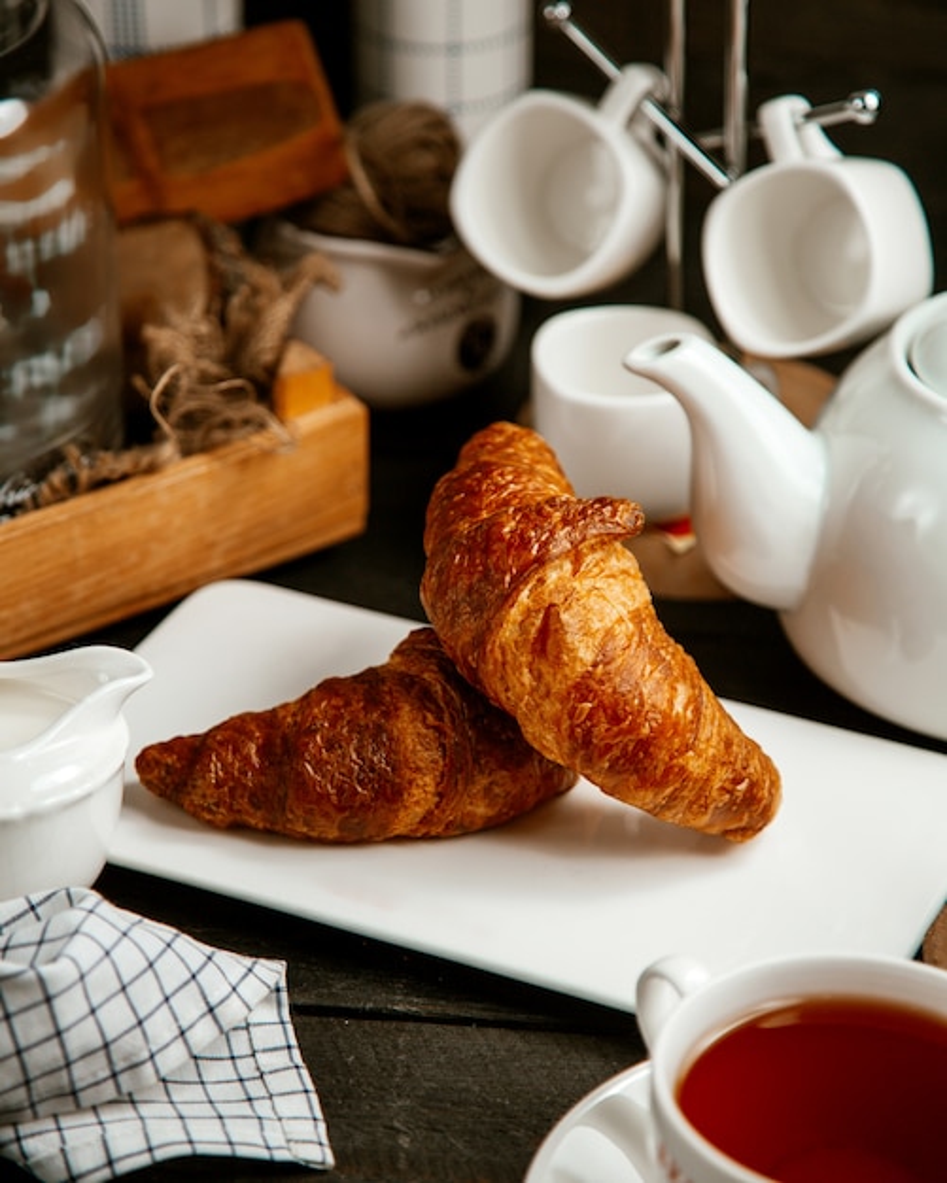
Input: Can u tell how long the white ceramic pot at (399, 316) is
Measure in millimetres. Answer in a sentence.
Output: My estimate is 105 mm.
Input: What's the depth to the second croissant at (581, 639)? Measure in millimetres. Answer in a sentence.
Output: The second croissant at (581, 639) sits about 817 mm away.
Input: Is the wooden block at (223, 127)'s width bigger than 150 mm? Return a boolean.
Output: false
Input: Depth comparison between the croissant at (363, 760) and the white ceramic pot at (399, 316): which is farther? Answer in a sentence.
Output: The white ceramic pot is the more distant one.
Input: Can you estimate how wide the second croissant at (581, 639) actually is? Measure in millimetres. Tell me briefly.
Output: Roughly 58 mm.
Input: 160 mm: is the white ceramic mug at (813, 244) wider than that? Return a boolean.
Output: false
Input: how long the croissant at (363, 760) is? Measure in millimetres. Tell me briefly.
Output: Approximately 135 mm.
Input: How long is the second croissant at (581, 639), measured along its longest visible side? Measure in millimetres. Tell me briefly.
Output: Probably 142 mm.
